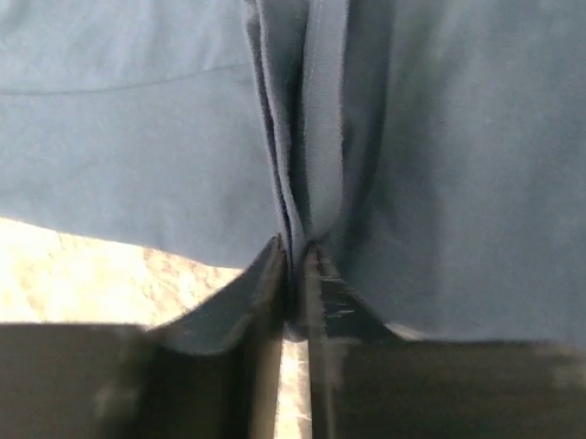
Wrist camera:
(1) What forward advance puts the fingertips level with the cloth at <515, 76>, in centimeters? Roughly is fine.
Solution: roughly 5 centimeters
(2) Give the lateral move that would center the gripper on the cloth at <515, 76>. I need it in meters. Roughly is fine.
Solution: right 0.07 meters
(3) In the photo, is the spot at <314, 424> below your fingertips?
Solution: yes
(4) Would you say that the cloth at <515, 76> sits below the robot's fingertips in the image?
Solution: no
